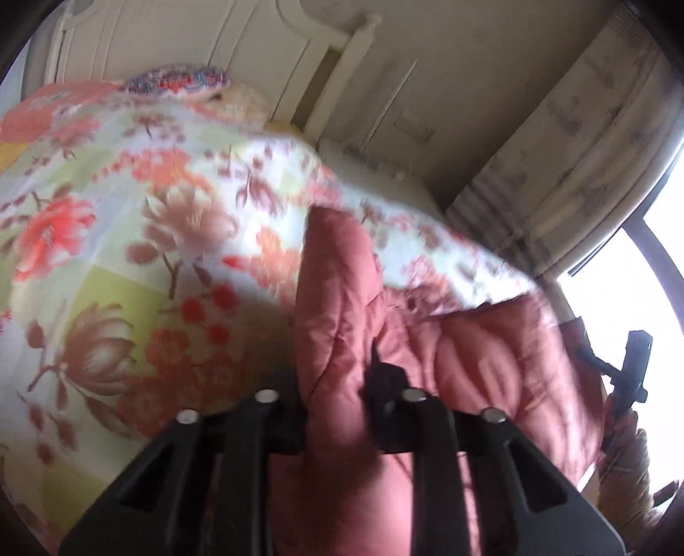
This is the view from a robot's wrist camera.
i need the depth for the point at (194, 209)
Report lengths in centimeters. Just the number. 17.0
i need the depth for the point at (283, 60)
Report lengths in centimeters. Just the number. 65.6
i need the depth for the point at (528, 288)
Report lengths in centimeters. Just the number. 56.6
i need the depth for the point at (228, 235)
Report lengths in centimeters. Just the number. 18.6
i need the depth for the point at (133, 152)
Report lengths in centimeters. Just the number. 15.8
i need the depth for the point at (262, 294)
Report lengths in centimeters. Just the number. 18.8
